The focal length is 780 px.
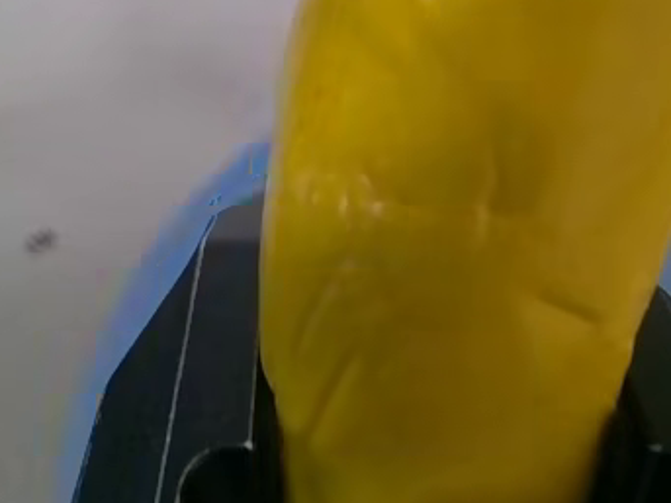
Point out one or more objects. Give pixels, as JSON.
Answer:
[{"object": "banana", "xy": [499, 153]}]

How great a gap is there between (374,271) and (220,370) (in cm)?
1.6

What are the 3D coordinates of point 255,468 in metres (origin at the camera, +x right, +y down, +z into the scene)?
(-0.006, 0.015, 0.057)

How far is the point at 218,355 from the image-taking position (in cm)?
6.3

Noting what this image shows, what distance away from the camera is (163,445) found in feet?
0.18

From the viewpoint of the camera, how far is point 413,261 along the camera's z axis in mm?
54

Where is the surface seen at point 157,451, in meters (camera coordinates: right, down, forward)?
(-0.013, 0.014, 0.056)

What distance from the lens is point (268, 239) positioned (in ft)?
0.20

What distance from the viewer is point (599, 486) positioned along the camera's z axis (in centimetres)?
6.4

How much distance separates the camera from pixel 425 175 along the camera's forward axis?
0.177 ft

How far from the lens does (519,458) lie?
0.06 metres

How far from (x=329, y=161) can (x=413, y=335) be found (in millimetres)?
14

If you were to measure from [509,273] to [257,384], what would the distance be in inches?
0.82

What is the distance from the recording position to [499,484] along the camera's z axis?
59 millimetres
